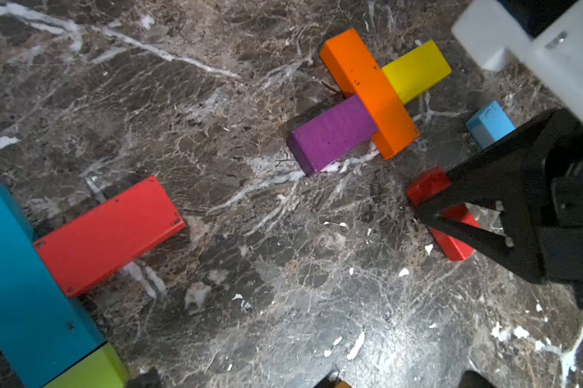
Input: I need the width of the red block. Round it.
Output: 3 centimeters
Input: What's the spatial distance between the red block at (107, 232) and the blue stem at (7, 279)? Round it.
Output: About 4 centimeters, straight-line.
